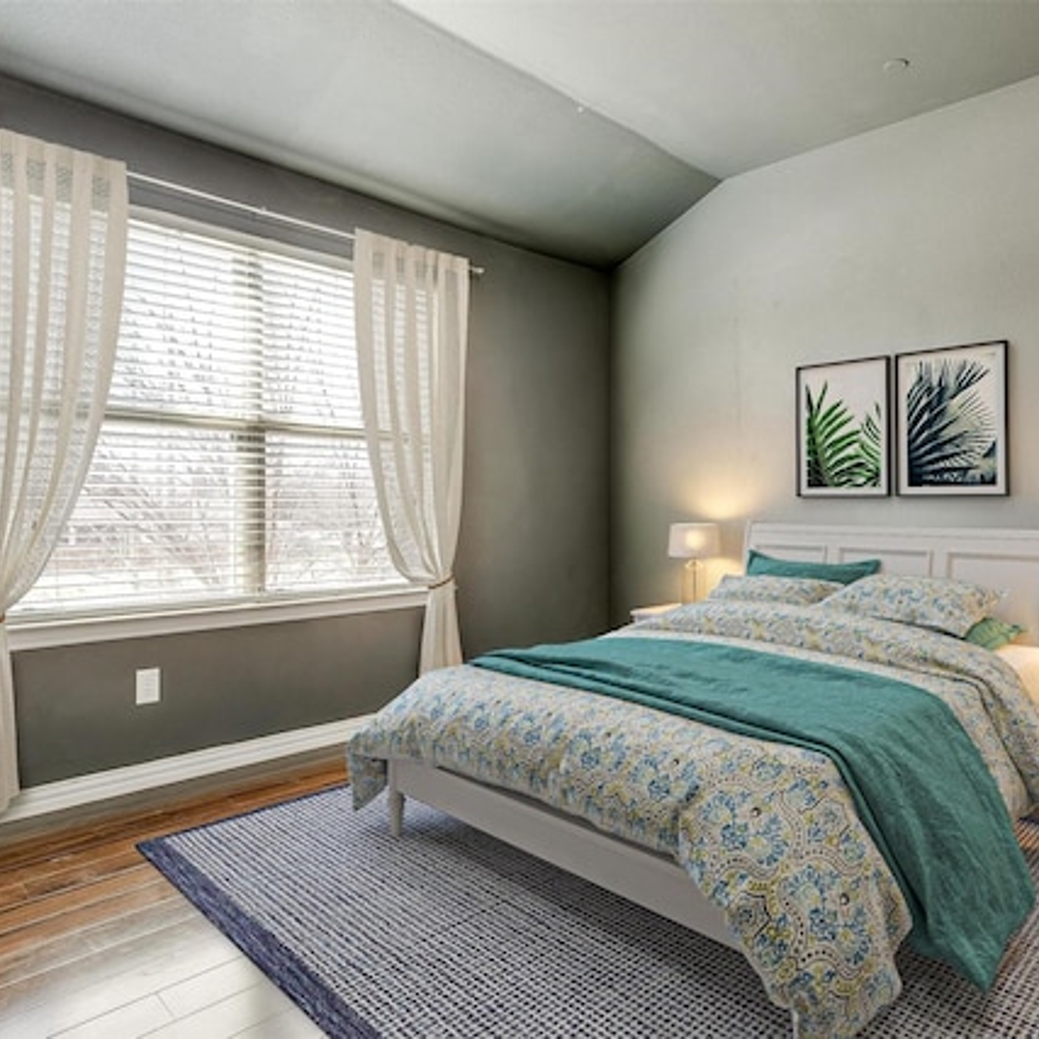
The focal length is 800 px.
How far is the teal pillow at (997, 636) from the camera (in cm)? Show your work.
Edges: (963, 638), (1023, 631)
Physical span ≈ 24.0 cm
Span in pixels = sqrt((1023 - 963)^2 + (638 - 631)^2) = 60 px
Distance from the camera = focal length * physical span / span in pixels = 800 * 24.0 / 60 = 320.0 cm
